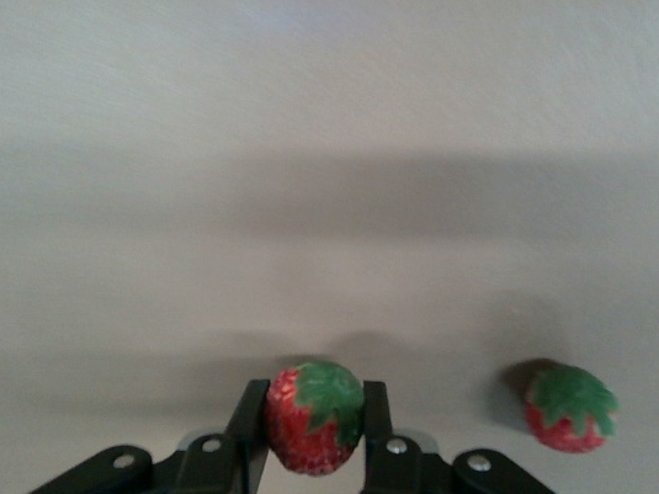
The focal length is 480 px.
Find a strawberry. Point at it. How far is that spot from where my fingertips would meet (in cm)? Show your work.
Where the fingertips would meet: at (319, 409), depth ≈ 16.4 cm
Strawberry: at (313, 412), depth ≈ 13.7 cm
Ahead = object depth − fingertip depth = 13.7 − 16.4 = -2.7 cm
Right of the fingertips ≈ 0.0 cm
Down from the fingertips ≈ -0.9 cm
Total distance = √(ahead² + right² + down²) = √((-2.7)² + 0.0² + (-0.9)²) = 2.8 cm
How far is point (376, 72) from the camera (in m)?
0.158
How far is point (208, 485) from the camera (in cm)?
9.8
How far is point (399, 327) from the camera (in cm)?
18.1
